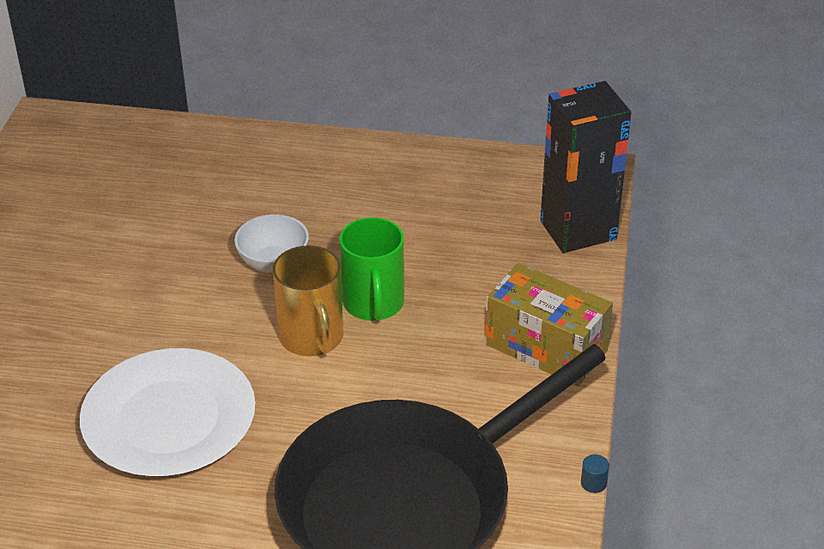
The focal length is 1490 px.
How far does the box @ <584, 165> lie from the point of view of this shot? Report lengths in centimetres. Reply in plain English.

The camera's distance to the box @ <584, 165> comes out to 178 centimeters.

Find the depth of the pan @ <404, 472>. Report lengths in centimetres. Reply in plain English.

The estimated depth of the pan @ <404, 472> from the camera is 159 centimeters.

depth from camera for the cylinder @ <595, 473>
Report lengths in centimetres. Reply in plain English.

From the viewpoint of this photo, the cylinder @ <595, 473> is 155 centimeters away.

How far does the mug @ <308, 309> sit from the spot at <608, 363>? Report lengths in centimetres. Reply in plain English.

Going straight from the spot at <608, 363> to the mug @ <308, 309> covers 35 centimeters.

